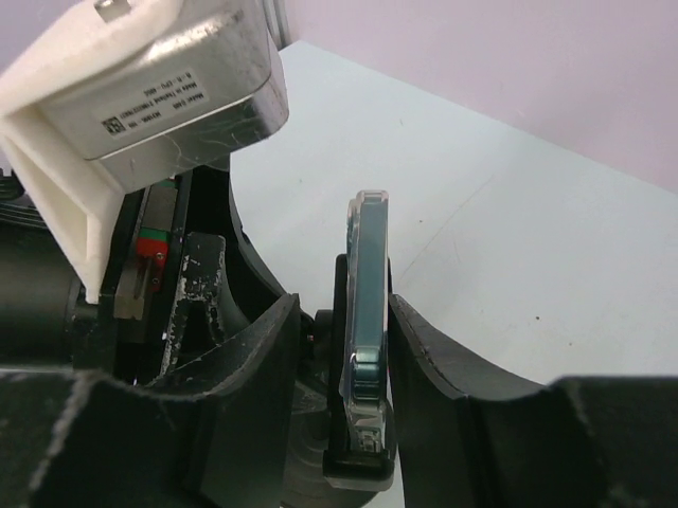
The spot at pixel (375, 284) appears at a camera distance of 5.1 inches.
Along the camera's viewing axis, the phone located at (368, 307) is 5.0 inches out.
The scene depth at the spot at pixel (293, 374) is 5.0 inches.
The direct distance between the spot at pixel (423, 273) and the phone located at (368, 307) works out to 11.4 inches.
